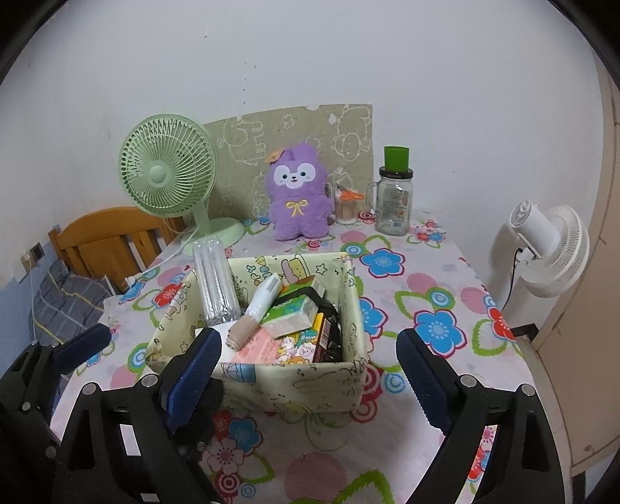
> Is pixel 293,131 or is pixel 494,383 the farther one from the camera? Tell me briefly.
Pixel 293,131, I'd say.
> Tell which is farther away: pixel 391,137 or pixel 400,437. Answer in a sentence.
Pixel 391,137 is further.
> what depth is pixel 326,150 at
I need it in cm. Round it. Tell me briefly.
Roughly 53 cm.
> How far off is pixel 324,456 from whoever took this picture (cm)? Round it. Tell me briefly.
Depth: 17 cm.
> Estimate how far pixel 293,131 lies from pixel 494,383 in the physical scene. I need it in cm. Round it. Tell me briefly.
Around 61 cm.
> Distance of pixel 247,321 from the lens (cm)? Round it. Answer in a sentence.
I'd estimate 23 cm.
